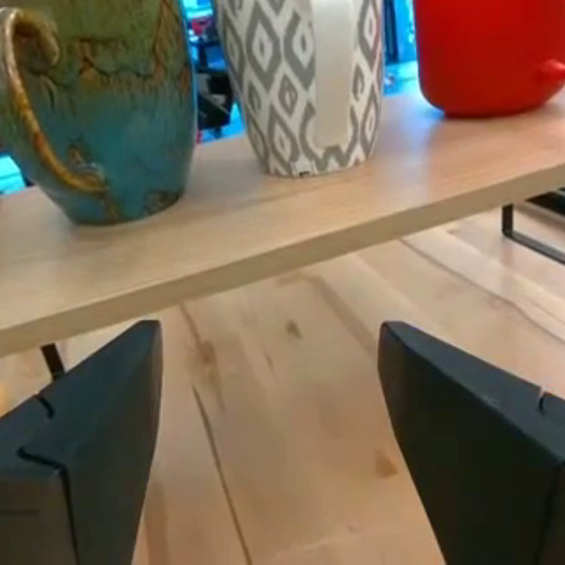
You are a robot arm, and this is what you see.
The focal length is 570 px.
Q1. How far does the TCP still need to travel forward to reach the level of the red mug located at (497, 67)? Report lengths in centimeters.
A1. 21.4 cm

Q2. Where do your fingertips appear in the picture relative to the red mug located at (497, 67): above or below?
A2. below

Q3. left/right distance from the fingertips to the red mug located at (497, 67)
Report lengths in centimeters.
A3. 12.6 cm to the right

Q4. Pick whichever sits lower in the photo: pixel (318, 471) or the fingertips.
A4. pixel (318, 471)

